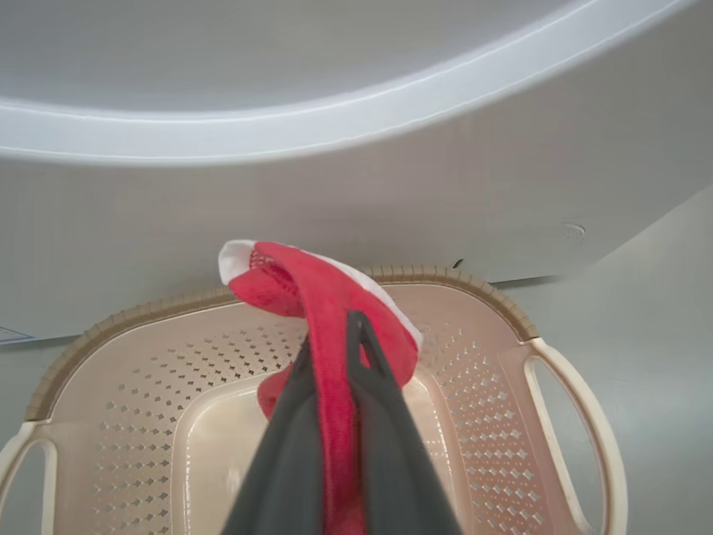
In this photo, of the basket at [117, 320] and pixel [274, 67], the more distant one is the basket at [117, 320].
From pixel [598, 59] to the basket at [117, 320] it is 279 mm.
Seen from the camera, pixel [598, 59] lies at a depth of 158 mm.
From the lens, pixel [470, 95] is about 162 mm away.
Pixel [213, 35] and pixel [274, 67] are 23 mm apart.
